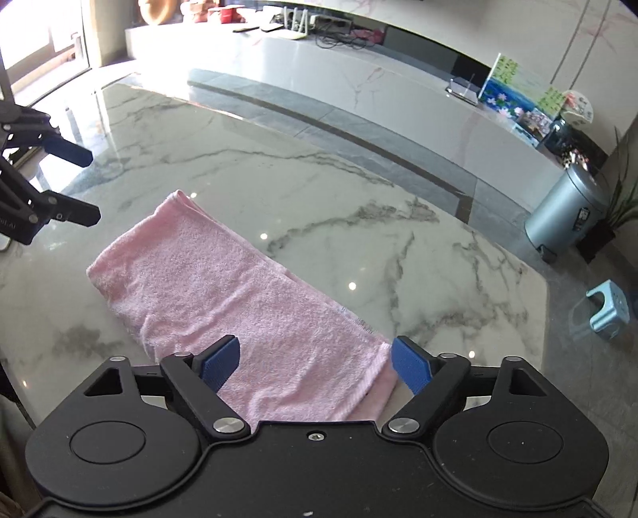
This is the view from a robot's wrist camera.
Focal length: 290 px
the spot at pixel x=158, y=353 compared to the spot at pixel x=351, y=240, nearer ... The spot at pixel x=158, y=353.
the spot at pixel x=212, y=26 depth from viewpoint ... 100 cm.
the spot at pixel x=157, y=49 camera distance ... 122 cm.
